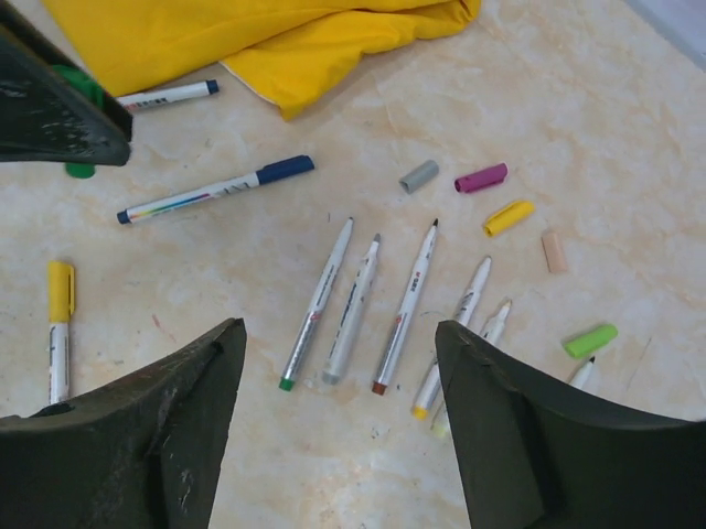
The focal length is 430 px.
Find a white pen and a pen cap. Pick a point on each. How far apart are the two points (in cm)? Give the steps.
White pen: at (395, 342), depth ≈ 30.2 cm
Pen cap: at (60, 270), depth ≈ 28.4 cm
Difference across the image ≈ 23.0 cm
Depth difference = 30.2 − 28.4 = 1.8 cm
Straight-line distance = √(difference across the image² + depth difference²) = √(23.0² + 1.8²) = 23.1 cm
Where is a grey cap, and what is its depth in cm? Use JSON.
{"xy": [427, 170], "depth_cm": 32.8}
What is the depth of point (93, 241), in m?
0.299
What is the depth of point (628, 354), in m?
0.331
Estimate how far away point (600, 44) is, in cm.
38.0
